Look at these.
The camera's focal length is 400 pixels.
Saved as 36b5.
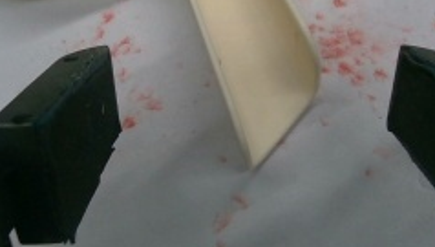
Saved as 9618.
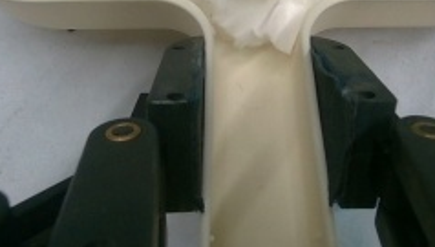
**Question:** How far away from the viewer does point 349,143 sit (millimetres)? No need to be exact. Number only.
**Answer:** 75

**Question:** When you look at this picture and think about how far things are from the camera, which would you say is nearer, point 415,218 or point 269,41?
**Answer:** point 415,218

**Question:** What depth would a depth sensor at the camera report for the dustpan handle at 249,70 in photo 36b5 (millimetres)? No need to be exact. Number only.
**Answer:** 124

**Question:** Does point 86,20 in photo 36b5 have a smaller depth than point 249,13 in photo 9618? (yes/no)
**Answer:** no

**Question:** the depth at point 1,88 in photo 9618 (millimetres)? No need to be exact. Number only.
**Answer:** 126

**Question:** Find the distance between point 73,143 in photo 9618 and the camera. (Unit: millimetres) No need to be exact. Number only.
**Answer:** 123

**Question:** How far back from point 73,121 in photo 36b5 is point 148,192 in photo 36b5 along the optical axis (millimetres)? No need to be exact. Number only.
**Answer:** 32

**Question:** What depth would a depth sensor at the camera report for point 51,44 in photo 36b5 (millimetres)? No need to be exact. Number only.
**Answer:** 138

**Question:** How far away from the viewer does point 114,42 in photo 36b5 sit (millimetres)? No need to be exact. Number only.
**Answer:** 134

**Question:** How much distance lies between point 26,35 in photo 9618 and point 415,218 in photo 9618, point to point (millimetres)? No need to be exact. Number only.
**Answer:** 123

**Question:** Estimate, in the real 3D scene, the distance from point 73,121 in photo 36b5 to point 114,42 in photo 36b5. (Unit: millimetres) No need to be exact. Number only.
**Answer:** 57

